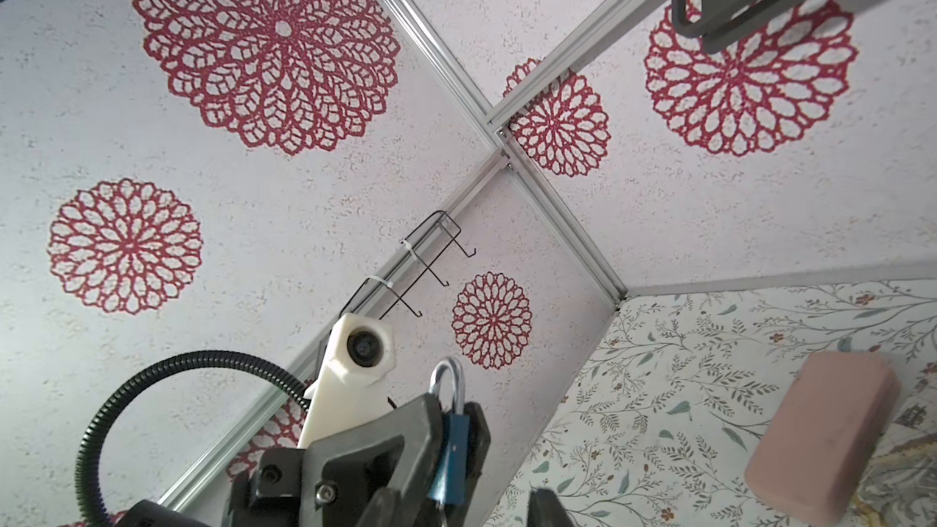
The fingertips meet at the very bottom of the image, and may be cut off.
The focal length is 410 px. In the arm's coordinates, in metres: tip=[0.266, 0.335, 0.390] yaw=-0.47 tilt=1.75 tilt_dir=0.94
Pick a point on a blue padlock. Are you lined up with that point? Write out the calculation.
Blue padlock: at (449, 457)
Going straight down, the gripper lands: below the picture
Offset right in the picture ≈ -0.010 m
Offset up in the picture ≈ 0.034 m
Picture right, in the arm's axes = (cos(yaw), sin(yaw)) = (cos(-0.47), sin(-0.47)) = (0.892, -0.453)
Picture up, in the arm's axes = (-sin(yaw), cos(yaw)) = (0.453, 0.892)
Move = offset right × picture right + offset up × picture up = -0.010 × (0.892, -0.453) + 0.034 × (0.453, 0.892) = (0.006, 0.035) m
Goal = tip + move = (0.266, 0.335) + (0.006, 0.035) = (0.272, 0.370) m
Distance to move = √(0.006² + 0.035²) = 0.036 m
Lined up (within 0.02 m)? 0.036 ≥ 0.02, so no
